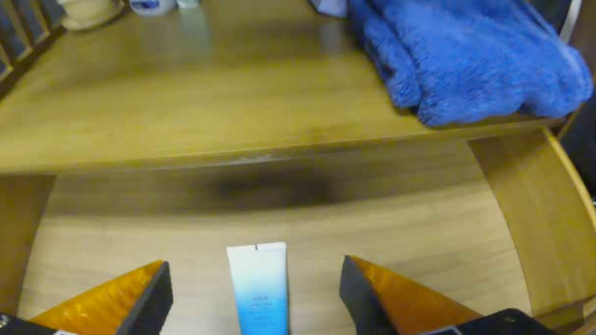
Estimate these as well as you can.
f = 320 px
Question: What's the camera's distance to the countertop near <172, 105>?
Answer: That's 213 millimeters.

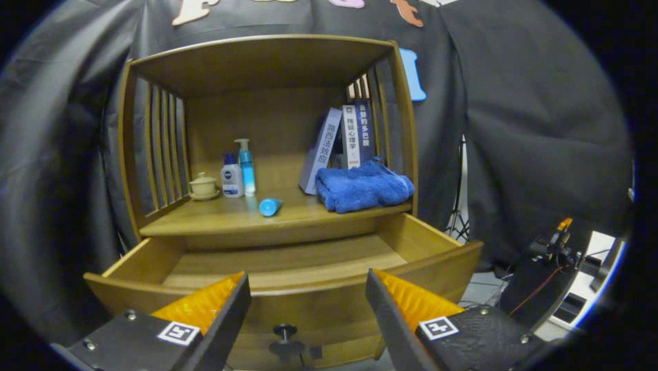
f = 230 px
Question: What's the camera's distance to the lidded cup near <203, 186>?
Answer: That's 540 millimeters.

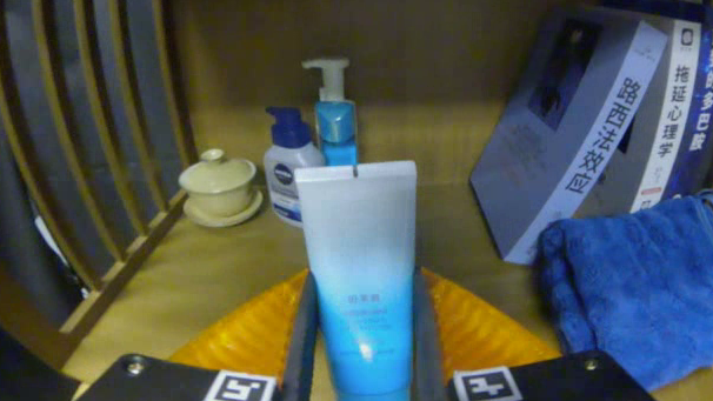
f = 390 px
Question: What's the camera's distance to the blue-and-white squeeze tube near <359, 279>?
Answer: That's 135 millimeters.

